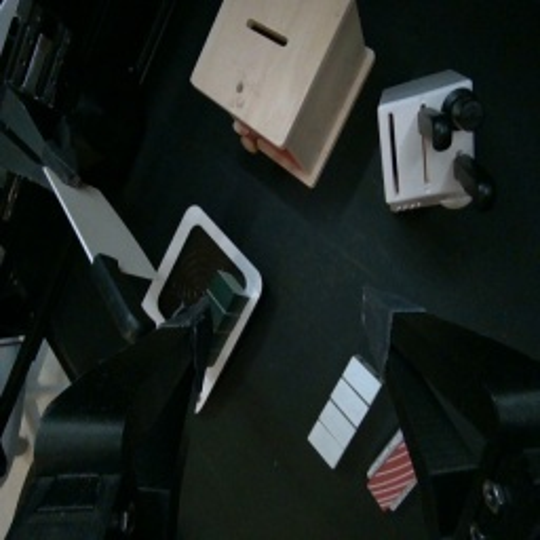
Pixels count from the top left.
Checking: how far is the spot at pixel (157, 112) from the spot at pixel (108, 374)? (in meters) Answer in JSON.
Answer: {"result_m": 0.556}
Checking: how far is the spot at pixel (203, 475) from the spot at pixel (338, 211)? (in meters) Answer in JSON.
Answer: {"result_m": 0.314}
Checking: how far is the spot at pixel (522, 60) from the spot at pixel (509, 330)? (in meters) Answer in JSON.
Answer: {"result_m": 0.212}
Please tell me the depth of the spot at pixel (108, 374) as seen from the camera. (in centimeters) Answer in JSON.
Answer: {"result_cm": 8.6}
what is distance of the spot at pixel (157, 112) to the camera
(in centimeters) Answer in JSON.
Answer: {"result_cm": 57.1}
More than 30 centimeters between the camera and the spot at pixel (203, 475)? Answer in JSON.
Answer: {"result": true}
